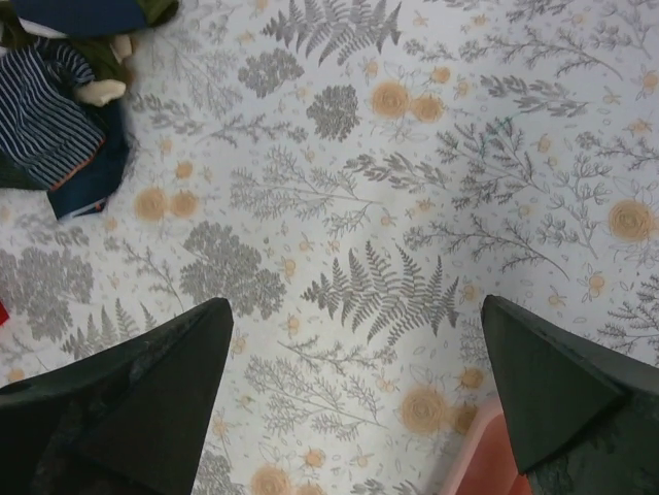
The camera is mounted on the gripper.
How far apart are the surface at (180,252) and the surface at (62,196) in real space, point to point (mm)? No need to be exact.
135 mm

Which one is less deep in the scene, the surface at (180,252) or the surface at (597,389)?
the surface at (597,389)

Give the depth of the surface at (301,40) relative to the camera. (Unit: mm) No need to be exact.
495 mm

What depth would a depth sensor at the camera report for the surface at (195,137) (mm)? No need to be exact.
510 mm

